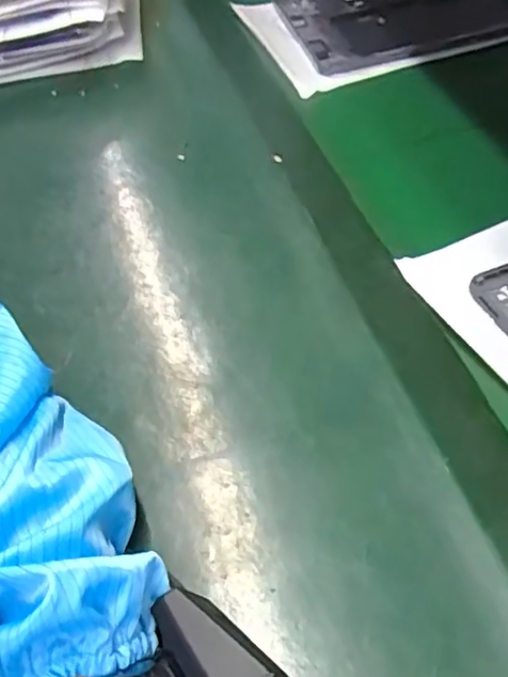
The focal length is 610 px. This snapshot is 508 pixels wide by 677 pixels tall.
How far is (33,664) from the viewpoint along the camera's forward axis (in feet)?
0.716

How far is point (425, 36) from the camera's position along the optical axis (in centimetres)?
64.1

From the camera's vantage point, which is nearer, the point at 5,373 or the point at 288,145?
the point at 5,373

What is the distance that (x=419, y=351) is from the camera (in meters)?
0.378

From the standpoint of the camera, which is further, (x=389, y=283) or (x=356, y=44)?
(x=356, y=44)

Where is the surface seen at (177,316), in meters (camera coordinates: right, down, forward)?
(-0.052, -0.013, 0.411)

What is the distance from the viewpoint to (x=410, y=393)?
359mm

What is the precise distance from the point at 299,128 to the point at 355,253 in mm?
169

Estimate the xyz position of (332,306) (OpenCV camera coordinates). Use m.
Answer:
(0.049, -0.018, 0.408)

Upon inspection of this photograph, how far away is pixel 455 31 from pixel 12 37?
43.0 cm

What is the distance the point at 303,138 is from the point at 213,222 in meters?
0.124

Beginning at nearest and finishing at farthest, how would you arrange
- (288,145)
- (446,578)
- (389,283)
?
(446,578) < (389,283) < (288,145)

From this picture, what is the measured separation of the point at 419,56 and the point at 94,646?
0.597 meters

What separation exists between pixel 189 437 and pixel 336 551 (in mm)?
105

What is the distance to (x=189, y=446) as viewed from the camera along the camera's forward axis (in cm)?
34.8

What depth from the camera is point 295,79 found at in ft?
2.012

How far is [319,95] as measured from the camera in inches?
23.60

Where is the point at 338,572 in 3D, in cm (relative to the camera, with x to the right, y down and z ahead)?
(4.2, 11.6, 29.7)

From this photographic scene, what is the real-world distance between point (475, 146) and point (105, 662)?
1.536 ft

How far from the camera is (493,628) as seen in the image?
0.273 metres

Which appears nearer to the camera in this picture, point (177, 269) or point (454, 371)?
point (454, 371)

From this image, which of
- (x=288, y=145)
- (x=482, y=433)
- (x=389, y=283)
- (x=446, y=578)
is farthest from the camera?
(x=288, y=145)

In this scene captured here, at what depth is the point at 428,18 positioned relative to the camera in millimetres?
673
